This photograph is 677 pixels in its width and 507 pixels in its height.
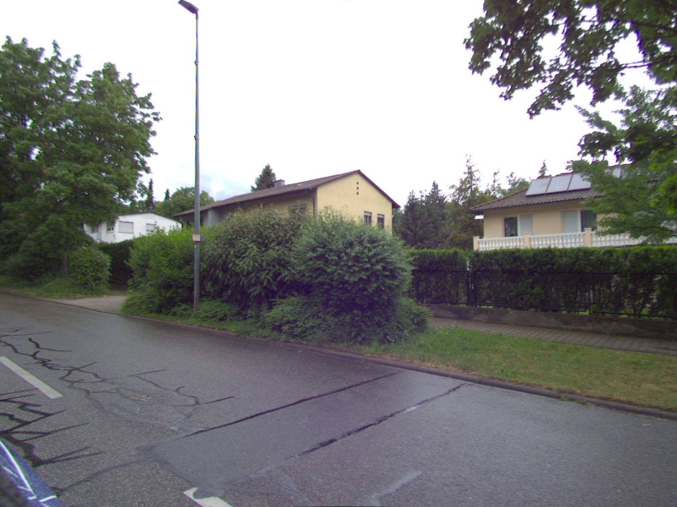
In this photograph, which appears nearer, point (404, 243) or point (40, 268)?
point (404, 243)

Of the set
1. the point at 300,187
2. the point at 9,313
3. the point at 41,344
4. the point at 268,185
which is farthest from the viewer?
the point at 268,185

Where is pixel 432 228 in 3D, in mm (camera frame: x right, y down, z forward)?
(14416, -3733, 63999)

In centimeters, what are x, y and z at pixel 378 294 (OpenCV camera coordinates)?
(78, 76, 812)

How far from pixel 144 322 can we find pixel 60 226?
423 inches

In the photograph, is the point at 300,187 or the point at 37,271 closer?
the point at 37,271

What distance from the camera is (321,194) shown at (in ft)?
108

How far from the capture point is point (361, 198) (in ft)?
121

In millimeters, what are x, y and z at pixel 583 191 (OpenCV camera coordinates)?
(14153, -3489, 24043)

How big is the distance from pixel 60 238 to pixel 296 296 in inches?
647

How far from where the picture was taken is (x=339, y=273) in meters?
8.15

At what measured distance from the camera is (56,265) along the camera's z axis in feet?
78.5

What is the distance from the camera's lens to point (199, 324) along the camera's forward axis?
10931 mm

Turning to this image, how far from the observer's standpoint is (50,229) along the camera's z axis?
65.1 ft

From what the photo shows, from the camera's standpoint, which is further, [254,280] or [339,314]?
[254,280]

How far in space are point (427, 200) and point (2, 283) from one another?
56.0 meters

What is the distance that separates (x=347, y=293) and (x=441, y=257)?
436cm

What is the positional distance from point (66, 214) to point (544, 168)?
4313 cm

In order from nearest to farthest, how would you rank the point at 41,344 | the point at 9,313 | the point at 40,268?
the point at 41,344, the point at 9,313, the point at 40,268

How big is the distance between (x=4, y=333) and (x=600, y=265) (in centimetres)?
1316

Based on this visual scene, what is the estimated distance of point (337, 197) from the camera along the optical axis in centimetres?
3427

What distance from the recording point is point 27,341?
8314mm

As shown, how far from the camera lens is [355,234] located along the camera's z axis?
28.5 feet
